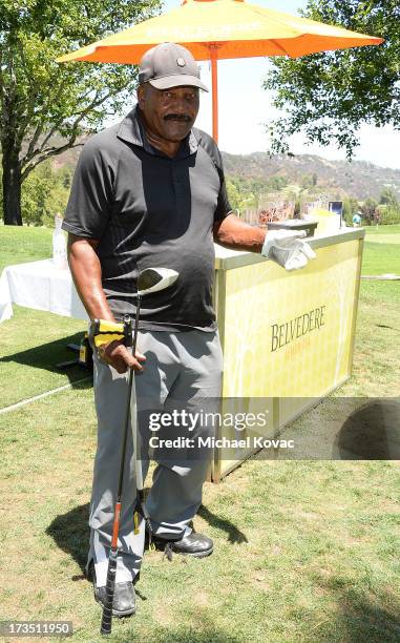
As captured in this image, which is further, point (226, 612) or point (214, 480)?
point (214, 480)

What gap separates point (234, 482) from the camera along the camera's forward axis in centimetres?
383

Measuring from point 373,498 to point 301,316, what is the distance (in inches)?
56.5

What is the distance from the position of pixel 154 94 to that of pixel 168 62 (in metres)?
0.13

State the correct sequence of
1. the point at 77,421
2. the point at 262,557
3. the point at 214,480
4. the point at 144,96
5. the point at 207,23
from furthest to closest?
the point at 207,23 → the point at 77,421 → the point at 214,480 → the point at 262,557 → the point at 144,96

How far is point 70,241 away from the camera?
2449mm

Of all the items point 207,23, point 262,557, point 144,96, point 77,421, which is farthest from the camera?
point 207,23

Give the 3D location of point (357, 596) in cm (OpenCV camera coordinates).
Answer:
(72, 125, 278)

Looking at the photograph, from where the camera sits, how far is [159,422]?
2.75 meters

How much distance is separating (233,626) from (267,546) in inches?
25.3

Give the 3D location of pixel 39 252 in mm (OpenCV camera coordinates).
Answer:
(-3370, -1443, 12836)

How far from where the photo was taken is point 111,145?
7.89ft

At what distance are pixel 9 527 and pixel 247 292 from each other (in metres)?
1.88

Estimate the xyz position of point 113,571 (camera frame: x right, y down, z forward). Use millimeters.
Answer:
(-344, 996, 2443)

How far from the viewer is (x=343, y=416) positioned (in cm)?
497

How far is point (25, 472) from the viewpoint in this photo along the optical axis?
12.7 ft

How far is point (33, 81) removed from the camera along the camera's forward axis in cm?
2372

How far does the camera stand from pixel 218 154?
9.26ft

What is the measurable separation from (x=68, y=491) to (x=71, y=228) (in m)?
1.89

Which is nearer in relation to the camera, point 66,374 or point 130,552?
point 130,552

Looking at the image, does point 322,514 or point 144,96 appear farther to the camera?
point 322,514

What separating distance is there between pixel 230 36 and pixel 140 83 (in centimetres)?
344

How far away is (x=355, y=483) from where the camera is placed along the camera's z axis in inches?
152
